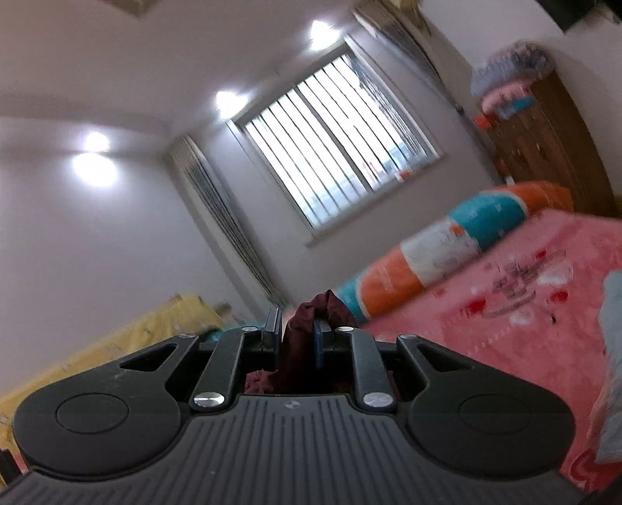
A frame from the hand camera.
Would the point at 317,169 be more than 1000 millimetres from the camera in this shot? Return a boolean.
True
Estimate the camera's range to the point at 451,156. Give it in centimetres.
Roughly 231.4 centimetres
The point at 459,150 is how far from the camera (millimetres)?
Roughly 2281 millimetres
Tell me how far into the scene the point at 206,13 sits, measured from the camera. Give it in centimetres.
Roughly 165.1 centimetres
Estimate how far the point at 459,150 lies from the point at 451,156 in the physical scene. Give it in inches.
Roughly 4.2 inches
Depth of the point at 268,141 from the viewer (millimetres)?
Roughly 2803 millimetres
